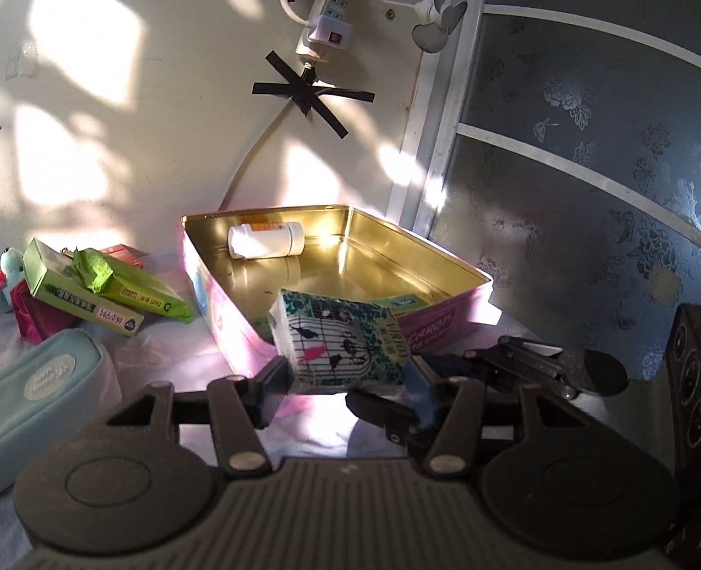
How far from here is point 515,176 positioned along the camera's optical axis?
0.543 meters

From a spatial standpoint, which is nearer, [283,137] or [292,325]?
[292,325]

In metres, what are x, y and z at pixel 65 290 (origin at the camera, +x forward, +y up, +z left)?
(0.206, -0.004, 0.233)

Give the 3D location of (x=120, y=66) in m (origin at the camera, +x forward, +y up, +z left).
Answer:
(0.291, 0.281, 0.294)

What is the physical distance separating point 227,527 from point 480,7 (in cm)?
78.9

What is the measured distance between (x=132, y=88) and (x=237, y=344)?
36.7cm

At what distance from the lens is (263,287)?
1.409 ft

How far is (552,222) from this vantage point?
0.506 m

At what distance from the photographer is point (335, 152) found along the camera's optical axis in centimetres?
58.0

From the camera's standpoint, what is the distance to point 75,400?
16.6cm

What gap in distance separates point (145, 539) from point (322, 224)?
0.560 metres

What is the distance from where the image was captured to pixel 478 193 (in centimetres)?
61.5

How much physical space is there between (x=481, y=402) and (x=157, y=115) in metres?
0.484

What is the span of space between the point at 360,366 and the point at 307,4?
53.0 centimetres

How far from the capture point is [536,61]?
44.4cm

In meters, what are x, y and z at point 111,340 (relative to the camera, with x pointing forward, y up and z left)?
(0.273, -0.055, 0.237)

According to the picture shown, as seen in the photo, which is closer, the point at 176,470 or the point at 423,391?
the point at 176,470

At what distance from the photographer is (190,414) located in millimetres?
89

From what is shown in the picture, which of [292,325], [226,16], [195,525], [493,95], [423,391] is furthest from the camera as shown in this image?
[493,95]

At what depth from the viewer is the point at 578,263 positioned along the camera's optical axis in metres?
0.479

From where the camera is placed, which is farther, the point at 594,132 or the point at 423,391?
the point at 594,132

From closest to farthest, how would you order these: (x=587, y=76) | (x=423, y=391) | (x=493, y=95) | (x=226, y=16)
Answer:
1. (x=423, y=391)
2. (x=226, y=16)
3. (x=587, y=76)
4. (x=493, y=95)

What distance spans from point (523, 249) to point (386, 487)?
603 millimetres
